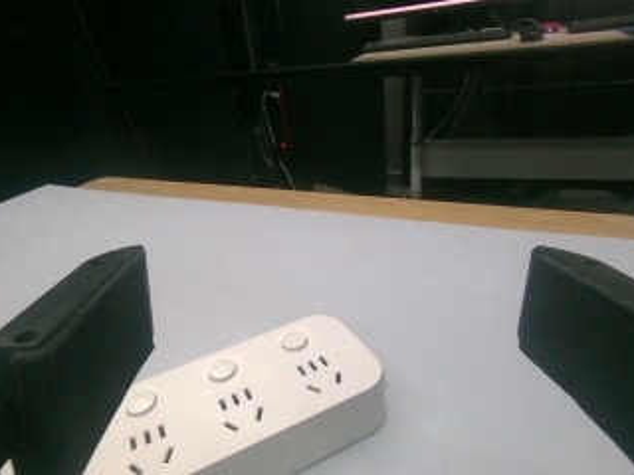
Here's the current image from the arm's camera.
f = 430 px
Relative to the camera, the power strip at <244, 402> sits at a depth of 0.206 metres.
From the camera's viewpoint, the farther of pixel <212, 371> and pixel <189, 291> is pixel <189, 291>.
The segment joining pixel <26, 119> and the power strip at <244, 402> has a length of 1.273 metres.
The depth of pixel <189, 38> exceeds that of pixel <440, 375> by 1.219 metres.
The depth of pixel <26, 119> is 1.133 metres.
The distance between the camera and pixel <84, 111> comes out to 1.343 metres.
The distance between the lens and pixel <197, 119> is 1.605 metres.
The Euclidean distance from pixel <84, 111> to pixel <212, 371> measures 1.405 metres.
